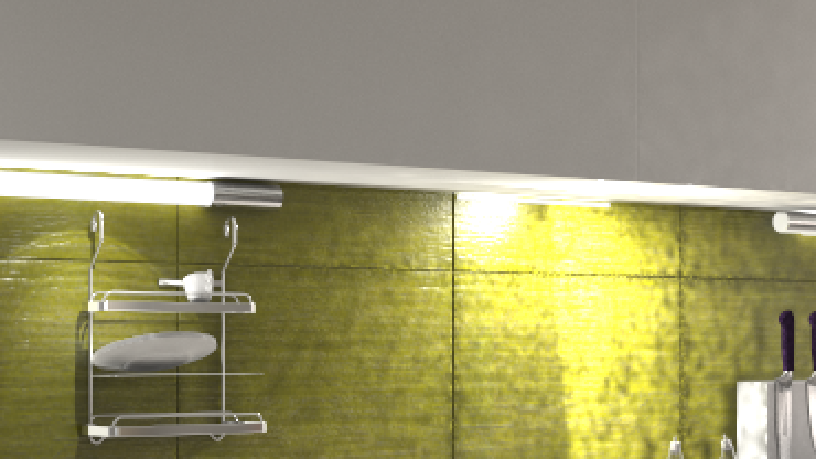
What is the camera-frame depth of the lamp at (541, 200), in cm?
339.7
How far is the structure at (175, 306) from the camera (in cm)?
292.1
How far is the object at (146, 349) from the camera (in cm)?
286.5
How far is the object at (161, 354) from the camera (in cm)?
286.4
